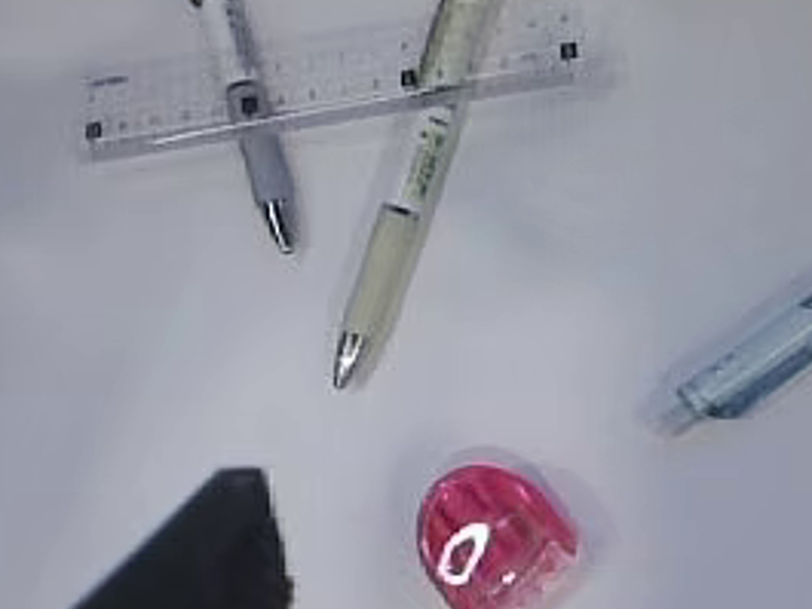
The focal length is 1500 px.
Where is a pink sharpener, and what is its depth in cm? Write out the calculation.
Position in the image: (507, 549)
Edges: (448, 472), (542, 604)
Size in the image = √((542 - 448)² + (604 - 472)²) = 162 px
True size ≈ 4.4 cm
Distance from the camera = focal length · true size / size in the image = 1500 · 4.4 / 162 = 40.7 cm
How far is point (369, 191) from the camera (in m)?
0.456
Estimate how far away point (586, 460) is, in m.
0.424
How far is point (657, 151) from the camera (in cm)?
44.5
